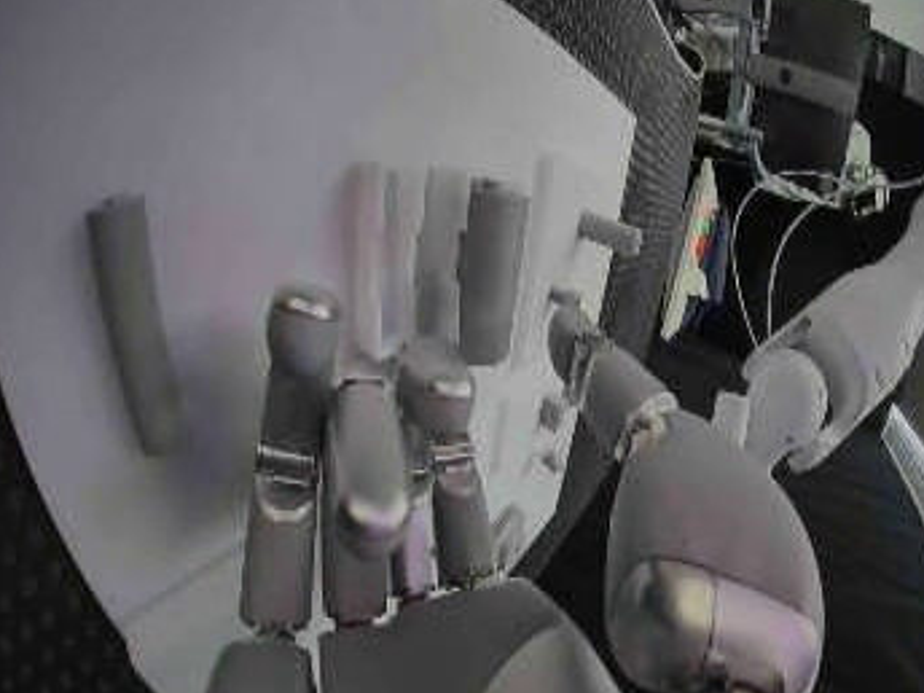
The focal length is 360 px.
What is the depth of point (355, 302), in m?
0.123
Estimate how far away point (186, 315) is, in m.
0.076
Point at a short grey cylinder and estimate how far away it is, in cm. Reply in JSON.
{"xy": [490, 256], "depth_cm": 13.6}
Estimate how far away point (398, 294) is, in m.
0.138
